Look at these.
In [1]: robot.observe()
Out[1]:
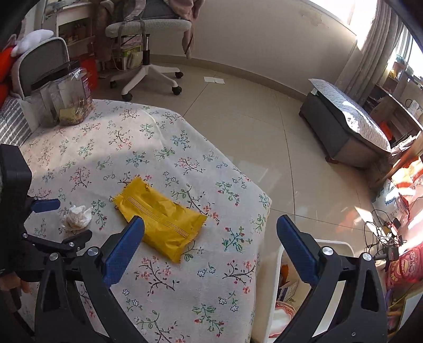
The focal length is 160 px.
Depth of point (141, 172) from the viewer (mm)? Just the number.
259
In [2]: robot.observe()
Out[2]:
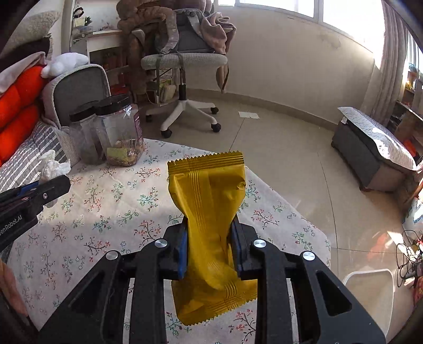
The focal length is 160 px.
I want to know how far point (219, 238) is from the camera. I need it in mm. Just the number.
101
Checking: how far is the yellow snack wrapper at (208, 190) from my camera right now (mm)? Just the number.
115
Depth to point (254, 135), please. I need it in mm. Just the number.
1052
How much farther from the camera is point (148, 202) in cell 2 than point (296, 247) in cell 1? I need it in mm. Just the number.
214
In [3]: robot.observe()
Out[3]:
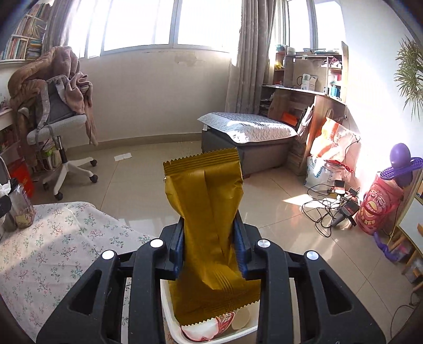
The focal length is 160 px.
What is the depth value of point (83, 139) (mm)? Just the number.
1416
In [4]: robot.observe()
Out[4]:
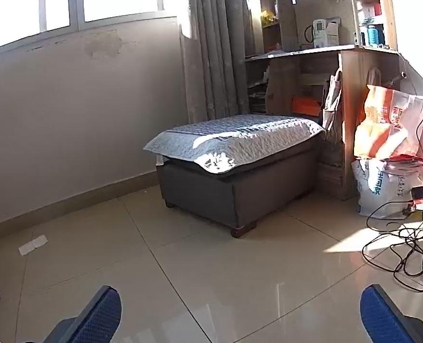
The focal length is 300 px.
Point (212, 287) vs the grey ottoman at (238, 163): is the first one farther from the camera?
No.
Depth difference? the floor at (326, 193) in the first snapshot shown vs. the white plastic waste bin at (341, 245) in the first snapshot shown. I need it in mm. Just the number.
438
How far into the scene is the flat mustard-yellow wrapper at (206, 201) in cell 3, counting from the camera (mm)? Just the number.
109
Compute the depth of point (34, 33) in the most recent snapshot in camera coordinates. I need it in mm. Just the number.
1389
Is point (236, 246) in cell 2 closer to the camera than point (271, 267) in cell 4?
Yes.
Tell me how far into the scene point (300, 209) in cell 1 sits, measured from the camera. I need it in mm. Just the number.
591
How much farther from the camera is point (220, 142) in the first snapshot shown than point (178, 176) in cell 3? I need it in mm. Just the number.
627
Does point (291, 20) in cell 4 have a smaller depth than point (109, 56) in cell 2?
No.
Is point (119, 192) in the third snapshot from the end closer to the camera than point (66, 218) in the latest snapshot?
Yes.
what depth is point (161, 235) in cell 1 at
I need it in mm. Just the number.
185
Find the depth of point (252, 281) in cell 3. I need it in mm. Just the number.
88
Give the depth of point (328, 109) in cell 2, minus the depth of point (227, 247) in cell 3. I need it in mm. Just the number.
1144
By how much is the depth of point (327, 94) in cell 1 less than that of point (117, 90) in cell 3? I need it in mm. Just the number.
549
